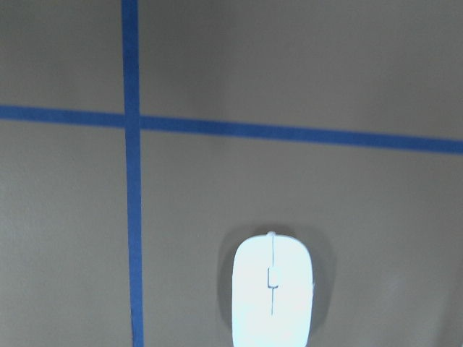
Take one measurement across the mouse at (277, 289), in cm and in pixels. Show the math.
True size ≈ 5.5 cm
Opposite edges: (232, 289), (312, 289)
Apparent size = 312 - 232 = 80 px
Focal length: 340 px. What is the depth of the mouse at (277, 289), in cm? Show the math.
Depth = focal length × true size / apparent size = 340 × 5.5 / 80 = 23.4 cm
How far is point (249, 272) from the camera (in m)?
0.230
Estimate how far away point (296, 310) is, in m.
0.233
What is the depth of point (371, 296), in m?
0.256
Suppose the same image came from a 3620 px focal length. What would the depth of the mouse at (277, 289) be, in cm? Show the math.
Depth = focal length × true size / apparent size = 3620 × 5.5 / 80 = 248.9 cm
